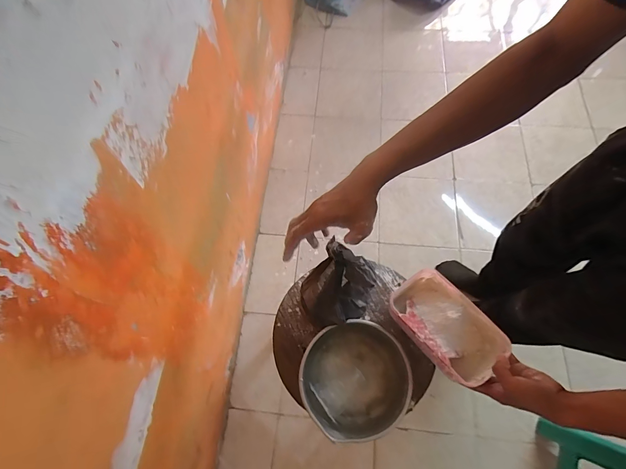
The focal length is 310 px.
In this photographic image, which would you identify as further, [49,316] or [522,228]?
[522,228]

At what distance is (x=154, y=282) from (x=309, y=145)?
40.08 inches

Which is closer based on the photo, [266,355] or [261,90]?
[266,355]

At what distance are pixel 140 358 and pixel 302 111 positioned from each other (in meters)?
1.248

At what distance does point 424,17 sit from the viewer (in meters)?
1.759

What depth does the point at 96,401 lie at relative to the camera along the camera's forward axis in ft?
1.291

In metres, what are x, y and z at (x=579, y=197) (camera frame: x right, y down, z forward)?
(0.418, -0.057, 0.478)

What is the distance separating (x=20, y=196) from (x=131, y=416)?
37.7cm

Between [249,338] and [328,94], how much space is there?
116.2 cm

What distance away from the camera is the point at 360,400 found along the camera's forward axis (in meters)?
0.552

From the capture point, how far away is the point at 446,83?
1497mm

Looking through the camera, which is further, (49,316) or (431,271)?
(431,271)

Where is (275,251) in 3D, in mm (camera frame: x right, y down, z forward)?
(-142, 65, 1166)

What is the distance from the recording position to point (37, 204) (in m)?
0.294

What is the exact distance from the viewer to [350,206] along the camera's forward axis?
1.227ft

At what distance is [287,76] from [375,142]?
538mm

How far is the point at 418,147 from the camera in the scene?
14.90 inches

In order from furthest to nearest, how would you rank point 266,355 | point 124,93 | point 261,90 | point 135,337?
point 261,90 → point 266,355 → point 135,337 → point 124,93

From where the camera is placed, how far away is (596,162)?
455mm

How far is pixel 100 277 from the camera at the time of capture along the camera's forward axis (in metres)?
0.384

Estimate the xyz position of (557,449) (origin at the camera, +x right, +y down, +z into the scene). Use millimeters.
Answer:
(705, 619, 878)

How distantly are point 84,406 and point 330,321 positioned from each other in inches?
14.20

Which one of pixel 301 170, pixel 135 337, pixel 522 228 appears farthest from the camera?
pixel 301 170
